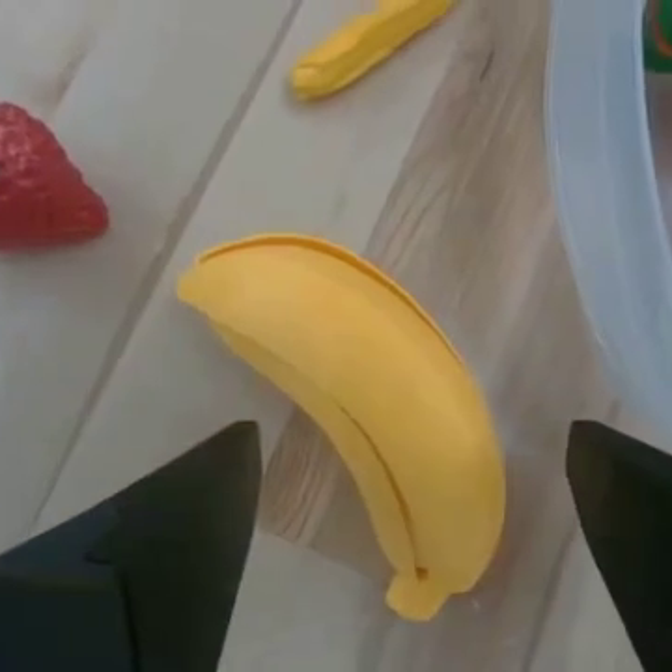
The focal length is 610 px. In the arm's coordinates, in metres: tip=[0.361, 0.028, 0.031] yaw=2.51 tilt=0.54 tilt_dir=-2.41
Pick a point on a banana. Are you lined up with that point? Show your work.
Banana: at (353, 411)
Where the gripper would land: (402, 446)
Error right in the image ~ -0.009 m
Error up in the image ~ 0.007 m
Image right, in the arm's axes = (cos(yaw), sin(yaw)) = (cos(2.51), sin(2.51)) = (-0.807, 0.590)
Image up, in the arm's axes = (-sin(yaw), cos(yaw)) = (-0.590, -0.807)
Move = error right * image right + error up * image up = -0.009 * (-0.807, 0.590) + 0.007 * (-0.590, -0.807) = (0.003, -0.011) m
Target = tip + move = (0.361, 0.028) + (0.003, -0.011) = (0.364, 0.017) m
Distance to move = sqrt(0.003**2 + (-0.011)**2) = 0.011 m
Lined up (within 0.02 m)? 0.011 < 0.02, so yes
